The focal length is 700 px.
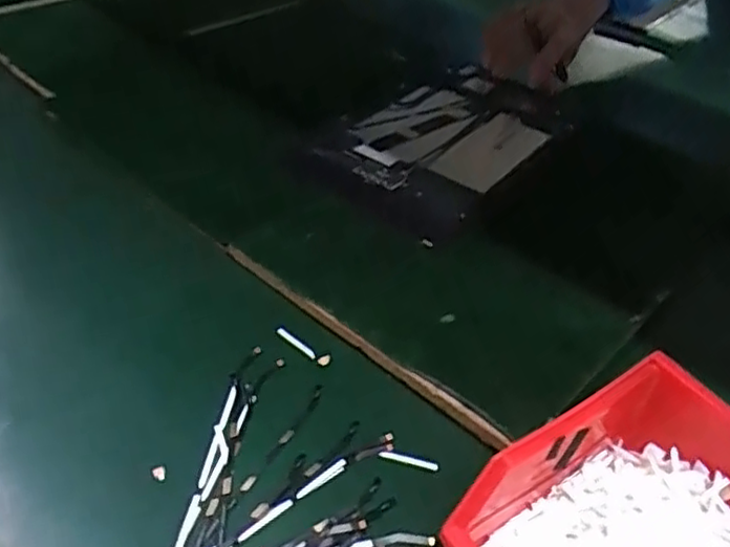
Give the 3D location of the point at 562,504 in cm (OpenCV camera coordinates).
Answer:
(9.3, 10.9, 33.1)

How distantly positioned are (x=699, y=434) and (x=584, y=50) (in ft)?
1.922

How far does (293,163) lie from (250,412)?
21.9cm

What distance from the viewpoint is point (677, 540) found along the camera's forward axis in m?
0.313

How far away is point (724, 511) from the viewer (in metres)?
0.324

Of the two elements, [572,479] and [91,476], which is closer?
[572,479]

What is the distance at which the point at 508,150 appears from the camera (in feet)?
1.839

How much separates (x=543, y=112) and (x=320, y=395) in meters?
0.313

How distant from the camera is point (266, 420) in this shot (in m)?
0.388

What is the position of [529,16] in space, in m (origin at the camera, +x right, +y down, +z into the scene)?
(0.151, -0.236, 0.643)

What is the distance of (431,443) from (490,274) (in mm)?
116

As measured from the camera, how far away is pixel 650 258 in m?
0.475

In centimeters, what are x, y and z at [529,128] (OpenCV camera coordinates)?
(13.3, -11.8, 56.9)

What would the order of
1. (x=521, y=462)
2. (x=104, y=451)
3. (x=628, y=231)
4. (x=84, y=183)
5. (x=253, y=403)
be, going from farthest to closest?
(x=104, y=451)
(x=84, y=183)
(x=628, y=231)
(x=253, y=403)
(x=521, y=462)

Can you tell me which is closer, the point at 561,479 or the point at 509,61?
the point at 561,479

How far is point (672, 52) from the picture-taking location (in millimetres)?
897

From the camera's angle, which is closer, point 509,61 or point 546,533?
point 546,533

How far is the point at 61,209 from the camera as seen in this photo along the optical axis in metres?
0.601

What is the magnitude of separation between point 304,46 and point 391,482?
0.626 metres

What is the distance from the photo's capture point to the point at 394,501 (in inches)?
14.08

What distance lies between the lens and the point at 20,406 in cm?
75.5

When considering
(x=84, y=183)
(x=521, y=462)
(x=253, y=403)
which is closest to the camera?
(x=521, y=462)

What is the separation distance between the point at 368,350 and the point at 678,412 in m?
0.170
